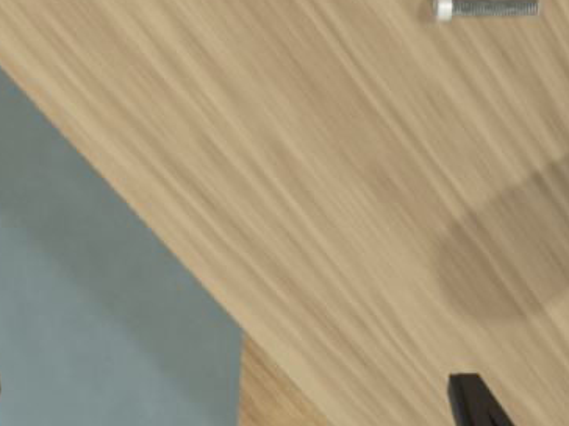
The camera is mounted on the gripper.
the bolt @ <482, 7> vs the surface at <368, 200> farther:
the surface at <368, 200>
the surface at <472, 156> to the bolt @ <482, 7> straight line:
76 millimetres
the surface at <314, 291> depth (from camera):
425 millimetres
